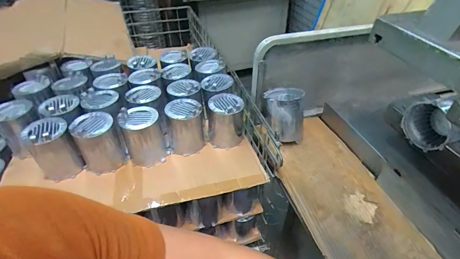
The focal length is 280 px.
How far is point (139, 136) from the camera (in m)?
0.623
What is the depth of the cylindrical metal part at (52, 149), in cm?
62.1
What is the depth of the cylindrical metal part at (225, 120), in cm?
73.0
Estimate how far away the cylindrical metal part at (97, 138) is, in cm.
64.7
